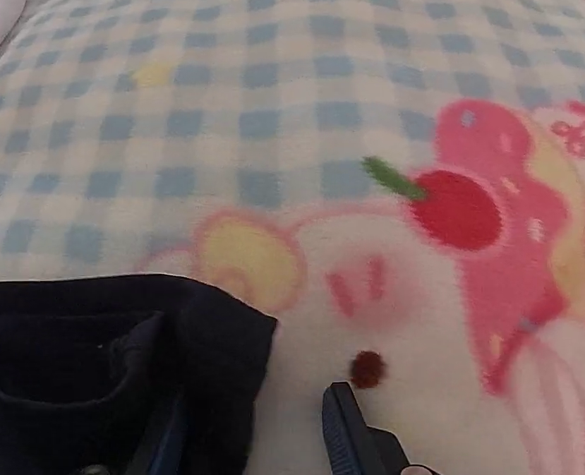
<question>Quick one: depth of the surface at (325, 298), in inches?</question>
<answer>4.8 in.</answer>
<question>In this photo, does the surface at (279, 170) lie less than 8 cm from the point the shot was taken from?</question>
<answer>No</answer>
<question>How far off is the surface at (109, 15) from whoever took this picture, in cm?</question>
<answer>It's about 22.0 cm away.</answer>
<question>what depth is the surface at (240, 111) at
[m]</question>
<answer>Around 0.162 m.</answer>
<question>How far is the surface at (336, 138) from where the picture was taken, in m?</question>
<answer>0.150 m or so.</answer>
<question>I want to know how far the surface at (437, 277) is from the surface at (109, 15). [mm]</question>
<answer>The distance is about 230 mm.</answer>
